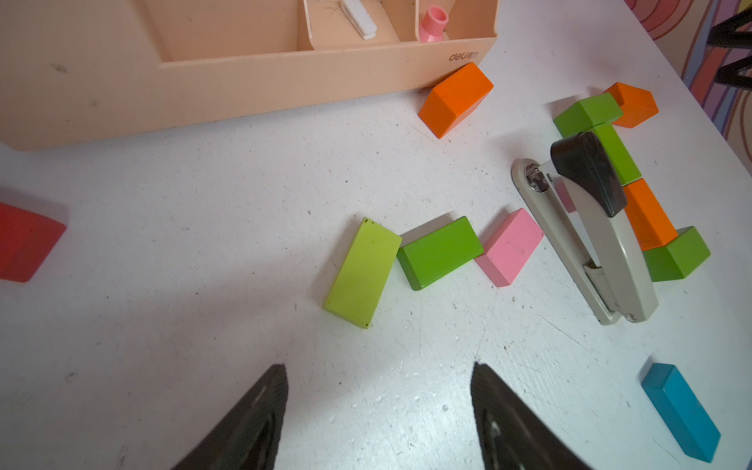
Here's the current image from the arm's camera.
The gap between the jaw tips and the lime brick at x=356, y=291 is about 66 mm.
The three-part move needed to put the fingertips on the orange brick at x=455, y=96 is 63 mm right, 83 mm up and 171 mm forward.
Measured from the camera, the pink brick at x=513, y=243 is 203 mm away.
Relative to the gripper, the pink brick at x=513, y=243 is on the right.
